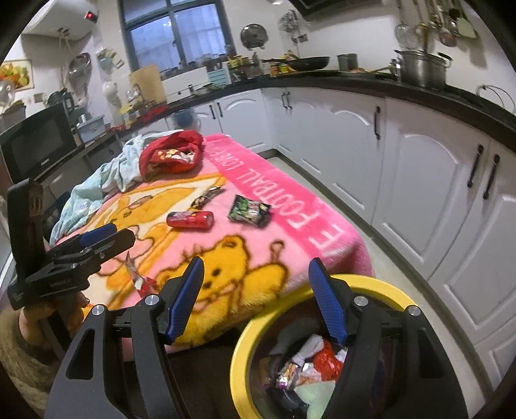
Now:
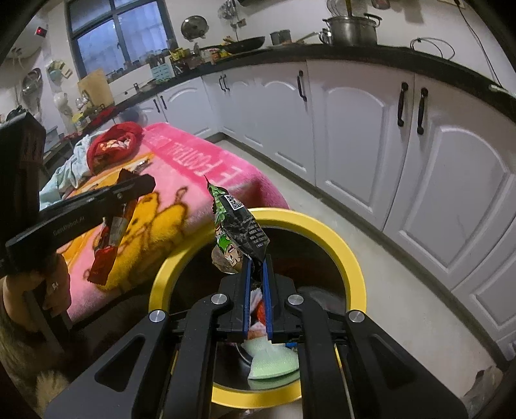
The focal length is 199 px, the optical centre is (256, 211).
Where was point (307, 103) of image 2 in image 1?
[379, 142]
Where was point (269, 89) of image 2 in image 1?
[339, 118]
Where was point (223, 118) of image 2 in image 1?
[280, 135]
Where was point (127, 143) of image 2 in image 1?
[191, 157]
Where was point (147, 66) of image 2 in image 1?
[203, 69]
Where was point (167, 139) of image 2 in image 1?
[238, 160]
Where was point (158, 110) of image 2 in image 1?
[213, 117]
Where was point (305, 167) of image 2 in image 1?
[364, 205]
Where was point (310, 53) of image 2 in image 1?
[390, 91]
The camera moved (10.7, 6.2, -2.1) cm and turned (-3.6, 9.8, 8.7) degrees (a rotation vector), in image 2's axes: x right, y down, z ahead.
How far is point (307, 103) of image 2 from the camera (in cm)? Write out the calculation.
In image 1: (379, 142)
Lens distortion: too large to triangulate
Depth by eye ≈ 66.5 cm
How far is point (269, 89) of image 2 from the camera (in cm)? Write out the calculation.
In image 1: (339, 118)
Lens distortion: too large to triangulate
Depth by eye ≈ 79.9 cm
